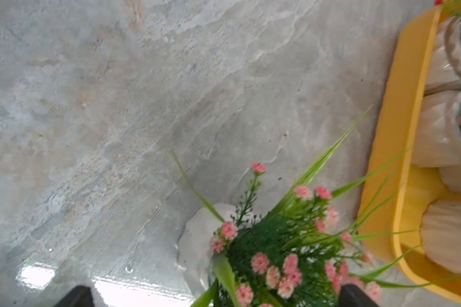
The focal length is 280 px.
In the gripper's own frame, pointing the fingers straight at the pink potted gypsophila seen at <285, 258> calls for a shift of 4 centimeters right and 4 centimeters down.
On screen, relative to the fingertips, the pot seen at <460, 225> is higher.
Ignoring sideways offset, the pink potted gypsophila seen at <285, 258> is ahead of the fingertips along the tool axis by 5 centimeters.
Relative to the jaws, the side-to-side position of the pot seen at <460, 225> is 31 centimeters right.
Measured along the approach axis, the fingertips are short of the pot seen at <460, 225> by 20 centimeters.
